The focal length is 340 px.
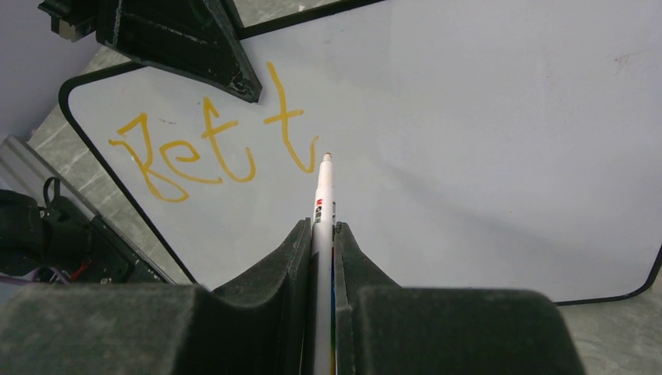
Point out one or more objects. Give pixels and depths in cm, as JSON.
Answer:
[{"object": "white marker", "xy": [322, 199], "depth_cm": 15.8}]

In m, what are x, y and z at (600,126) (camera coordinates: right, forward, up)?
(0.168, 0.213, 0.038)

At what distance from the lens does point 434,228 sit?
27.4 centimetres

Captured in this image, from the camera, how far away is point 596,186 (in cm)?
23.8

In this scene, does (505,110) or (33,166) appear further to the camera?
(33,166)

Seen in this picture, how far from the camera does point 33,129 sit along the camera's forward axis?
2.073ft

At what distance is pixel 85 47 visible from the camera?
2.041 feet

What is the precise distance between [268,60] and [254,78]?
0.014 m

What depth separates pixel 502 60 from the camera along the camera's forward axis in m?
0.197

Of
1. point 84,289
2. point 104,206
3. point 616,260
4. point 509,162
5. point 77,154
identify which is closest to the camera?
point 84,289

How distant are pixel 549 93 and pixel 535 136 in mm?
29

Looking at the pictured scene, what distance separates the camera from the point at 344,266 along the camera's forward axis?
94 mm

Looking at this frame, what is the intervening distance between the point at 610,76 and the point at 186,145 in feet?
0.920

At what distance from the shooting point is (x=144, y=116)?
0.241m

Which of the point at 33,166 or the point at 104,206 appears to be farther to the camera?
the point at 33,166

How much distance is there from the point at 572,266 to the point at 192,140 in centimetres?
32.6

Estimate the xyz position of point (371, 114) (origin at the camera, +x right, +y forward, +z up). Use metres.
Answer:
(0.023, 0.224, 0.047)

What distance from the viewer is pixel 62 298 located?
33mm
